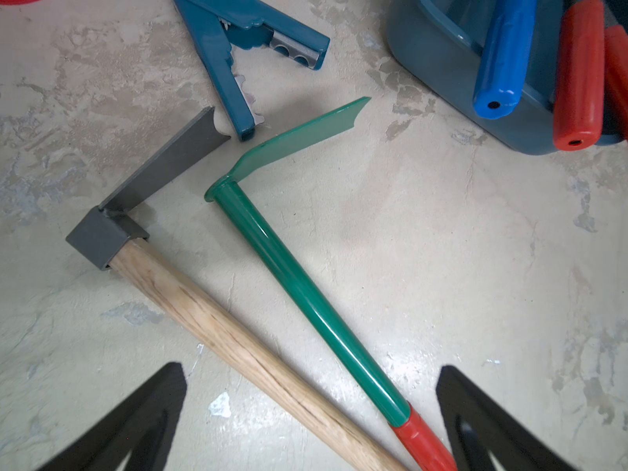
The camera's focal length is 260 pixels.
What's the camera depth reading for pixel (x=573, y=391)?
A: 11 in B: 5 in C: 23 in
A: 11 in
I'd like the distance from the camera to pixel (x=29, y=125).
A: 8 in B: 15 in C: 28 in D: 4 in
A: 8 in
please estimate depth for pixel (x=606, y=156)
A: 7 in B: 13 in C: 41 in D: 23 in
B: 13 in
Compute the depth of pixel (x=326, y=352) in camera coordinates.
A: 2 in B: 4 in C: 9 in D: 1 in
C: 9 in
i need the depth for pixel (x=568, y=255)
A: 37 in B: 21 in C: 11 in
C: 11 in
